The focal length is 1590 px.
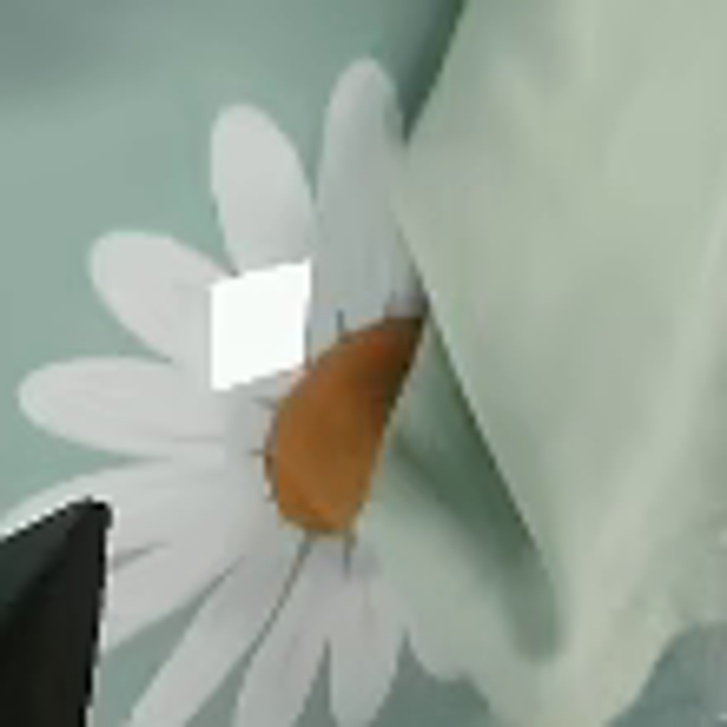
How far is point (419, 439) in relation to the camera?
0.820ft

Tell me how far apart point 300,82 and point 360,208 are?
0.02 metres

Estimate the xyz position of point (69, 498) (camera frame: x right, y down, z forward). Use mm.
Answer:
(-41, 19, 222)

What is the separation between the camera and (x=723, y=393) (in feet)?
0.94

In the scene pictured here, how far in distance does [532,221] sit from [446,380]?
0.03 meters

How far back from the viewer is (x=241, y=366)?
230 mm

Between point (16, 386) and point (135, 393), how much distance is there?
0.02m

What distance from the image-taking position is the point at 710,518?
0.976ft

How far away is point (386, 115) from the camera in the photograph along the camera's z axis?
0.22 metres

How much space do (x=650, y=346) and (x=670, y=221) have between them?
0.072 ft

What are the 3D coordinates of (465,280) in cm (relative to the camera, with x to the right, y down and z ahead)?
(1.6, -1.3, 24.5)

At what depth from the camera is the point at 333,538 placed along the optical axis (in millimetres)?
256

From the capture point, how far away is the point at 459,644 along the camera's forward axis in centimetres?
28.3

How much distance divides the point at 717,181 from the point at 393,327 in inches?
2.47

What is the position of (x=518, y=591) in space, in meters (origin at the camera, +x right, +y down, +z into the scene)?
(0.027, 0.040, 0.278)

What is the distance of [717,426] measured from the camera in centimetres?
28.9

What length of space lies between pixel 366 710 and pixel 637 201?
3.93 inches

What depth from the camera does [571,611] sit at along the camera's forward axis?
28.2 cm
